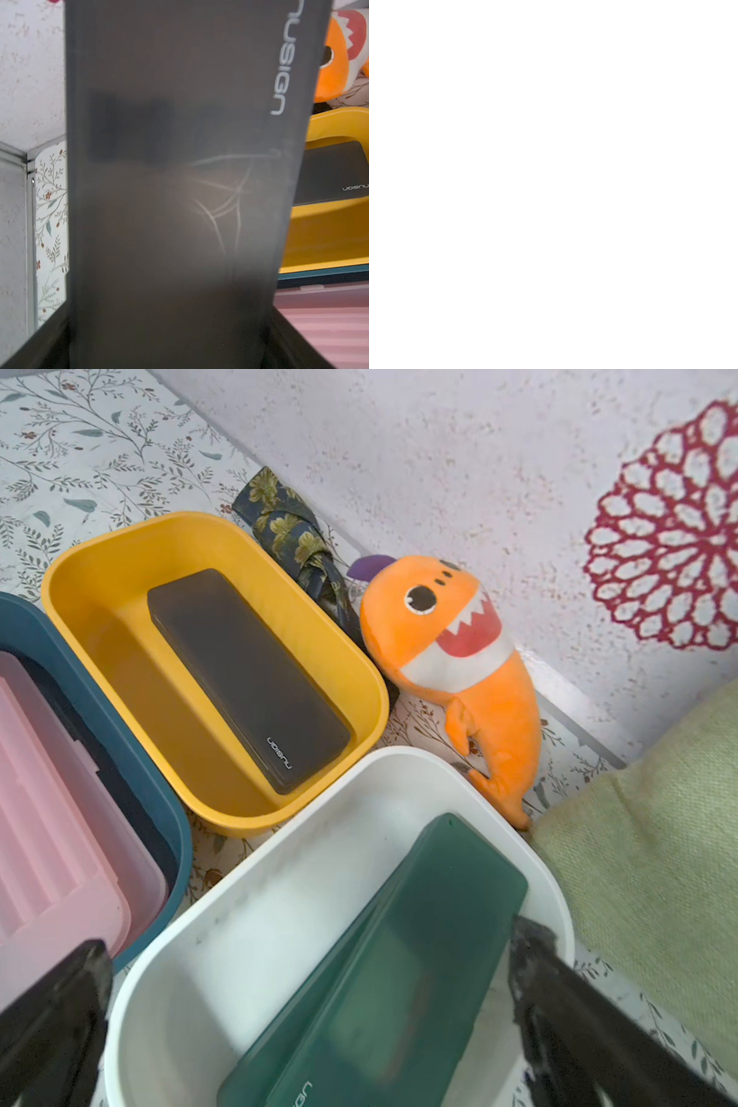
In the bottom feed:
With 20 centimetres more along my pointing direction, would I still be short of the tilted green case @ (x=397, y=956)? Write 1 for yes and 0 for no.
0
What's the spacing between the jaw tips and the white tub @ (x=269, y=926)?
19.0 centimetres
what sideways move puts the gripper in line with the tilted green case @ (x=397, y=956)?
Right by 4.8 centimetres
